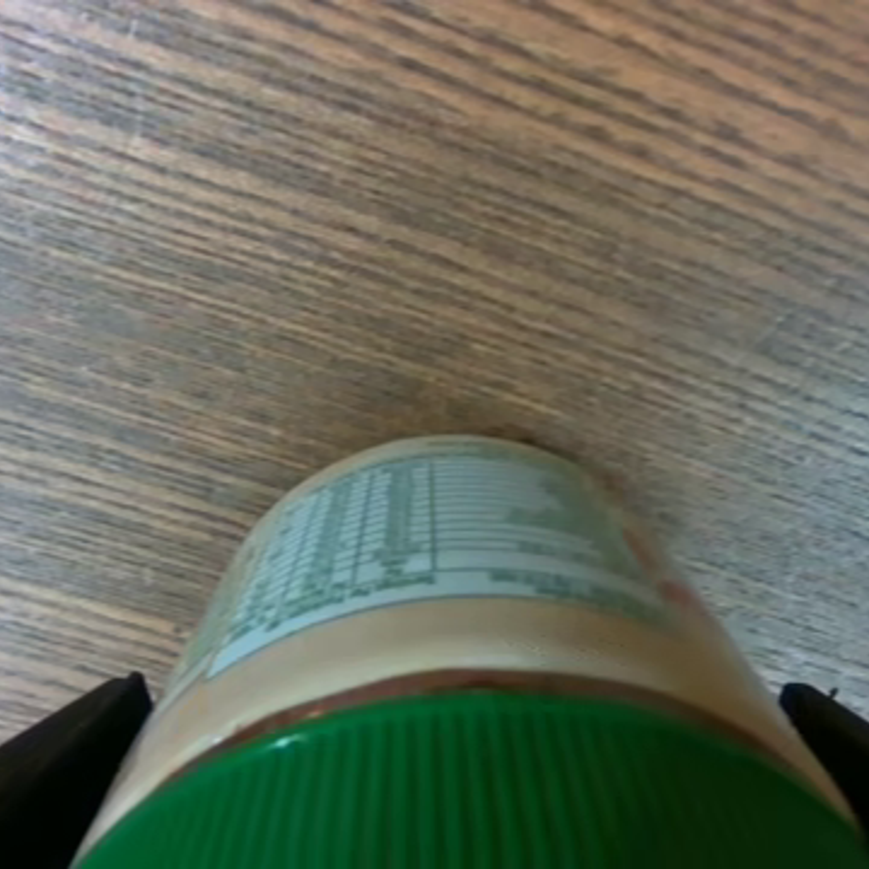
How much should the end effector move right or left, up or down, and forward or back to get to the jar at column 447, row 556? A rough figure will do. Write numbers in words. left: zero inches / up: one inch / back: zero inches
